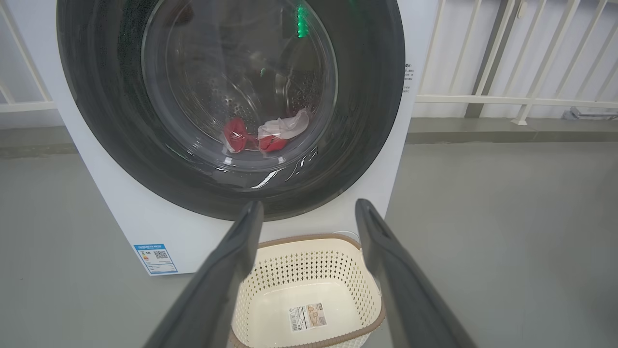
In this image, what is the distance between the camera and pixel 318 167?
0.42 metres

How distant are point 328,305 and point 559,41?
1.72m

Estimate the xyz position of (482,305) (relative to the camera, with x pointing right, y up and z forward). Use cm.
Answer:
(41.5, -32.3, 54.1)

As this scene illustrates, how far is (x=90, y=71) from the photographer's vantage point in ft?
0.98

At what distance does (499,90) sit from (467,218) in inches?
40.66

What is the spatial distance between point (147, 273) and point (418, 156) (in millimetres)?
1179

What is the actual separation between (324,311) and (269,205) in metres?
0.29

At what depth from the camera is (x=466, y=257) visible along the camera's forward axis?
65.9 cm

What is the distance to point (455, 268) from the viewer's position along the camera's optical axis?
24.75 inches

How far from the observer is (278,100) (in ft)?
1.59

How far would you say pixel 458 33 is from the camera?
1212 mm

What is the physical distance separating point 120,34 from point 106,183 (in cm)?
27.3

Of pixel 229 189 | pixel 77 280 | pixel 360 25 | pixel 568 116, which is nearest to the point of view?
pixel 360 25

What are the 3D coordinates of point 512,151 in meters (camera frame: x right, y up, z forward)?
(1.096, 0.102, 1.226)

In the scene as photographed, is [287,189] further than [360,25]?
Yes

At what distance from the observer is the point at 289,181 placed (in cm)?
43.5

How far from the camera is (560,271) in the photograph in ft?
2.01

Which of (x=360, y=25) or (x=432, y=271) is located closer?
(x=360, y=25)

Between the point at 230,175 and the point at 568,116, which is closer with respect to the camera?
the point at 230,175

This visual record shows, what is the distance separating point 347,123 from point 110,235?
2.647 ft

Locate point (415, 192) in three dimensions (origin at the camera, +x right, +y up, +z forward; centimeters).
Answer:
(42.1, -8.9, 92.0)

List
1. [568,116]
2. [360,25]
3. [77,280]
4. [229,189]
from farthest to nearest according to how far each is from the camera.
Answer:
[568,116] → [77,280] → [229,189] → [360,25]

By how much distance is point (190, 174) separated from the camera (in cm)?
40.9
